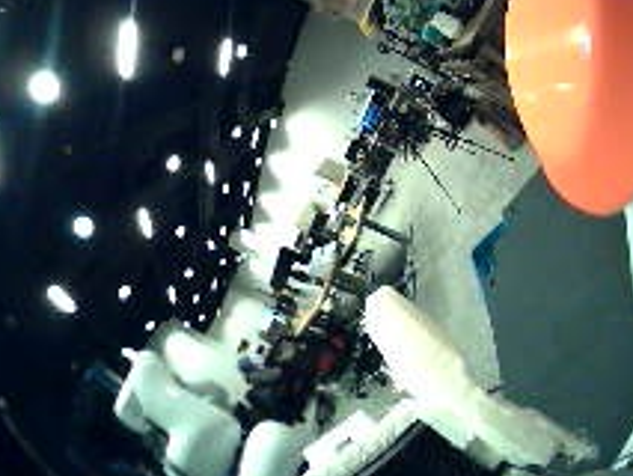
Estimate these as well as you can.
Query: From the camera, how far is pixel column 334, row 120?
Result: 5.07 m.
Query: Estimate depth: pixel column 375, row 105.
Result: 3.82 m.
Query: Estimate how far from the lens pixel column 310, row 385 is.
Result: 2.47 m.
